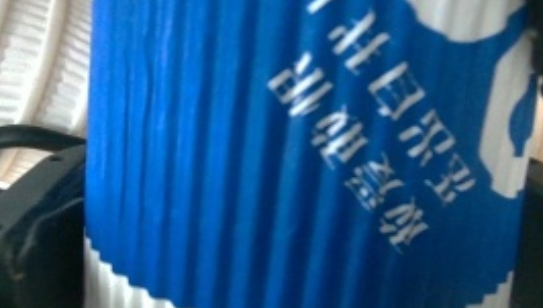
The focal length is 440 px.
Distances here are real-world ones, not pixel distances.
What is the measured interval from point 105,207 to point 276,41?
0.034 meters

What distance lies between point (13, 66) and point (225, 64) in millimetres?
103

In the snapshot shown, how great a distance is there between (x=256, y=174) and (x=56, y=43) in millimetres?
108

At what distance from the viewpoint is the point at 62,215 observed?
2.82 inches

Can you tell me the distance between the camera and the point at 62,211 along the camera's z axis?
7.2 centimetres

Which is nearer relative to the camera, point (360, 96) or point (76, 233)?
point (360, 96)

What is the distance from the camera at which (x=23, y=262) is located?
0.064 meters

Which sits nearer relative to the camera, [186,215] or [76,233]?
[186,215]

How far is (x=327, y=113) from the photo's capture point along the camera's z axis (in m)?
0.047

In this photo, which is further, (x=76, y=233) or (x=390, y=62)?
(x=76, y=233)

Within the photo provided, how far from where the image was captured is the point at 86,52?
0.137 metres

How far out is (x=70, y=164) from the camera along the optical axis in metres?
0.087

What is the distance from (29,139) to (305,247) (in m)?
0.103

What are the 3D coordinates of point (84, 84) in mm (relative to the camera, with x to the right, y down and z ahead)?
(-57, -21, 136)

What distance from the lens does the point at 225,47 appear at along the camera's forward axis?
0.048 m

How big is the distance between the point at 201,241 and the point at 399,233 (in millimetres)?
23

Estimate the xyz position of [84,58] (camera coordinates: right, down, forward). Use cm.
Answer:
(-5.8, -2.9, 13.6)

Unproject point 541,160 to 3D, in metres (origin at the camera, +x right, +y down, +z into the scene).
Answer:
(0.080, 0.002, 0.132)

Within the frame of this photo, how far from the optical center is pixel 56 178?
3.16 inches

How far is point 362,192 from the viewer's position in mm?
48
